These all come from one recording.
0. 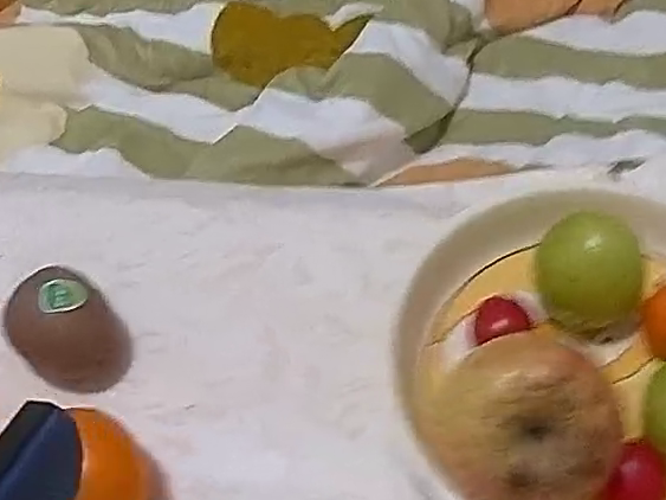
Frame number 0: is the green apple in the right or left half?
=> Right.
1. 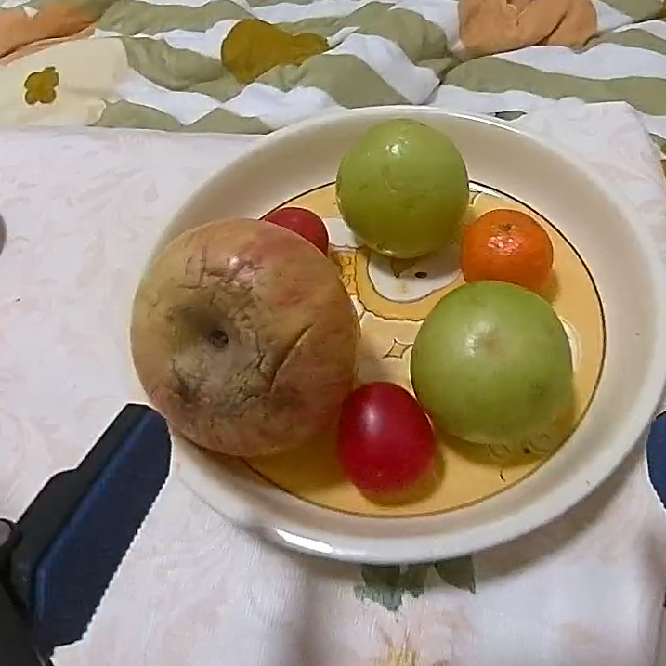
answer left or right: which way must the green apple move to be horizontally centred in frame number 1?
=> Left.
